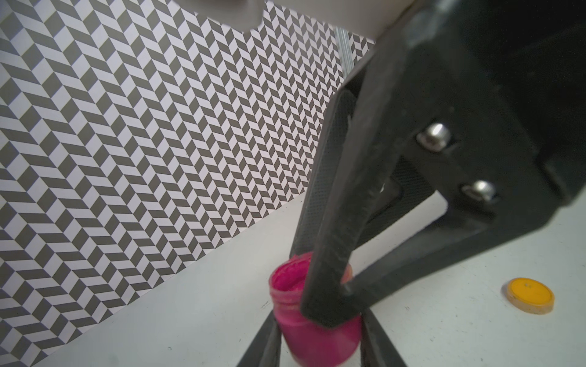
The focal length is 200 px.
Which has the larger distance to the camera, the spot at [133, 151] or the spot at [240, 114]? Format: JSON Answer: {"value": "spot at [240, 114]"}
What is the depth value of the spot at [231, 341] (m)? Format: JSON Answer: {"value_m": 0.265}
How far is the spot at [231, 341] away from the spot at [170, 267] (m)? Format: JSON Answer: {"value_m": 0.320}
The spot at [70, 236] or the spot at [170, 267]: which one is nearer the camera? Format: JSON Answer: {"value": "spot at [70, 236]"}
